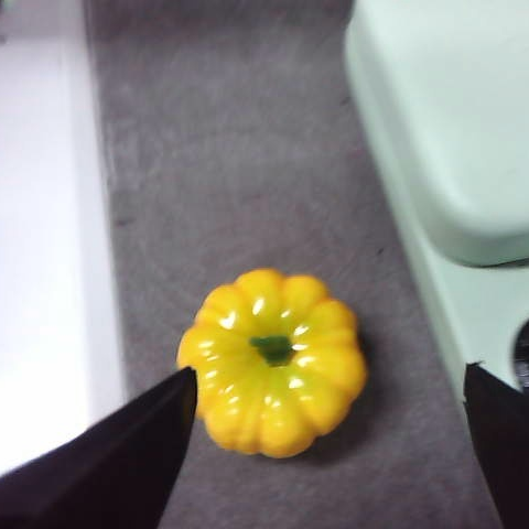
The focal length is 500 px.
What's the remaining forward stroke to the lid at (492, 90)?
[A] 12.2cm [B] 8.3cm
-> A
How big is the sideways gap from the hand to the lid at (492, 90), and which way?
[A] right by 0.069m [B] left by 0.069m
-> A
